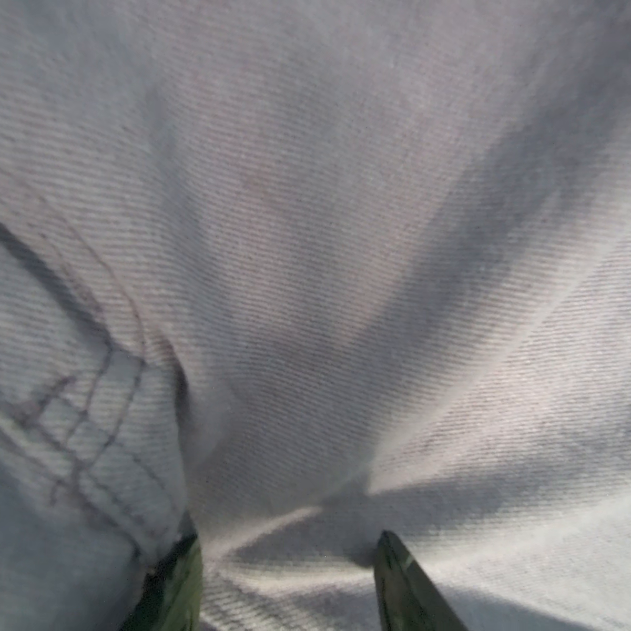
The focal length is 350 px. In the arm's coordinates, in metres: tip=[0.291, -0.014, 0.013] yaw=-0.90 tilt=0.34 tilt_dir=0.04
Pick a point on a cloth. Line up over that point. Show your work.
Cloth: pixel (316, 272)
Spot straight below the gripper: (282, 533)
Offset right in the image ≈ 0.008 m
Offset up in the image ≈ 0.066 m
Image right, in the arm's axes = (cos(yaw), sin(yaw)) = (cos(-0.90), sin(-0.90)) = (0.622, -0.783)
Image up, in the arm's axes = (-sin(yaw), cos(yaw)) = (0.783, 0.622)
Move = offset right × image right + offset up × image up = 0.008 × (0.622, -0.783) + 0.066 × (0.783, 0.622) = (0.057, 0.035) m
New position = tip + move = (0.291, -0.014) + (0.057, 0.035) = (0.348, 0.021) m
Length of the move = √(0.057² + 0.035²) = 0.067 m
Lined up before moving (within 0.02 m)? 0.067 ≥ 0.02, so no
